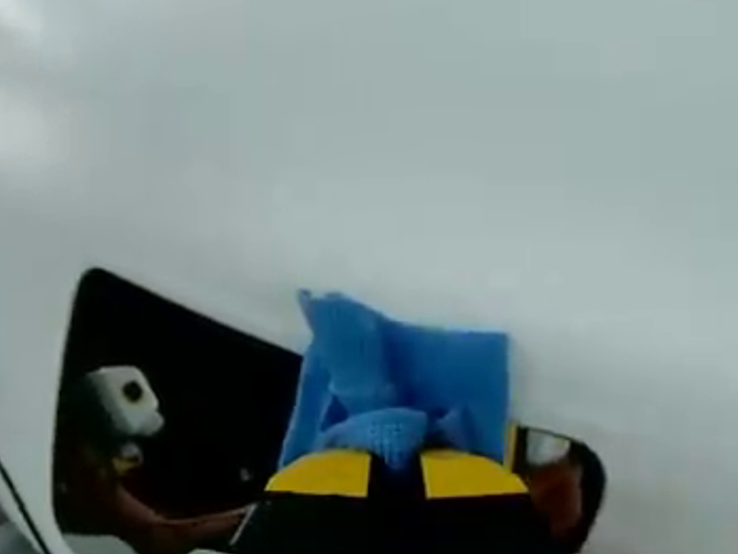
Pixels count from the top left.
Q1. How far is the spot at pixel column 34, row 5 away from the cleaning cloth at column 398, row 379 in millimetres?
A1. 456

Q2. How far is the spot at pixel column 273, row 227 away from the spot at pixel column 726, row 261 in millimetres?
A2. 161

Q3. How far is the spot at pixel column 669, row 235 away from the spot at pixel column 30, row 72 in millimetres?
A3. 404

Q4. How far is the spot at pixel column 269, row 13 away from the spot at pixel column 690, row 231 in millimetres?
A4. 194

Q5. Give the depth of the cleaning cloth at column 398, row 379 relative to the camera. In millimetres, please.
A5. 120

